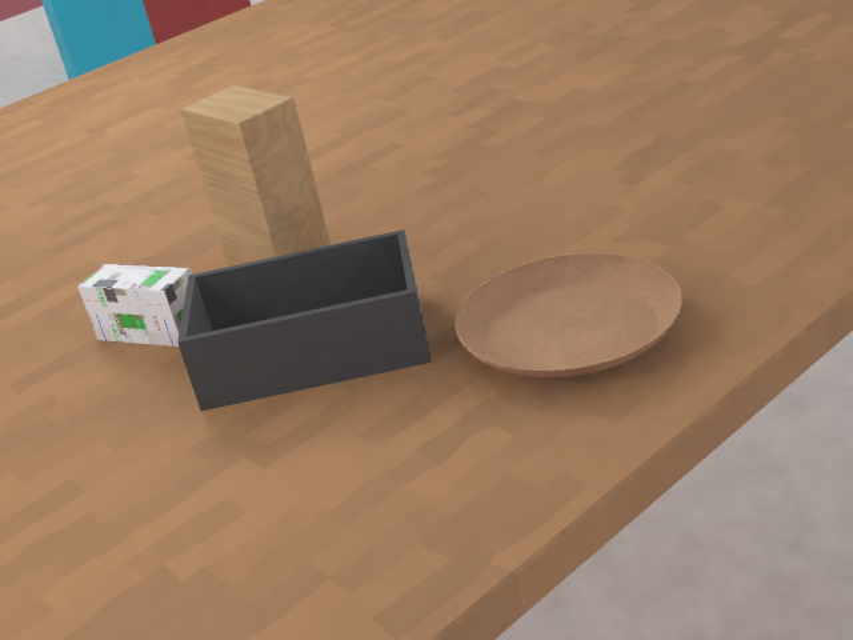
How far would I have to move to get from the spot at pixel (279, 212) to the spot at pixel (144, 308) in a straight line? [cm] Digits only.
12
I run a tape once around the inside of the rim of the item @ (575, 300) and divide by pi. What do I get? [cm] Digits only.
14
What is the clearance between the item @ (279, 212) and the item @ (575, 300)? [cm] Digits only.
15
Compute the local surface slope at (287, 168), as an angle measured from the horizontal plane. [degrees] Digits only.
90
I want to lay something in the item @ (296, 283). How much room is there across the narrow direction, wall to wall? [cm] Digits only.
8
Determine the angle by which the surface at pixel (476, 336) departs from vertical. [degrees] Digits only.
56
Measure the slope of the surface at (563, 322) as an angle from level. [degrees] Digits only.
0
